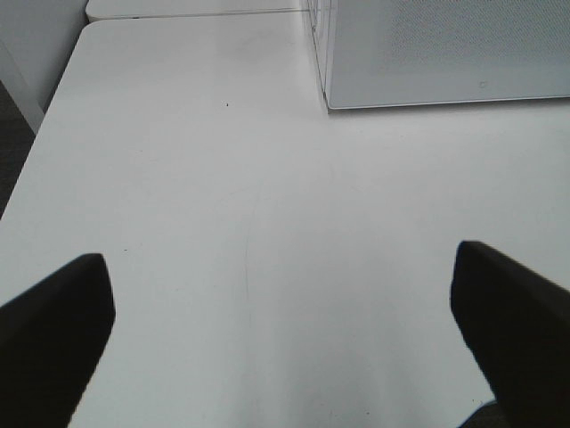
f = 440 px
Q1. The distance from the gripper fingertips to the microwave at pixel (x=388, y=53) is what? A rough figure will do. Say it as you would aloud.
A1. four hundred six millimetres

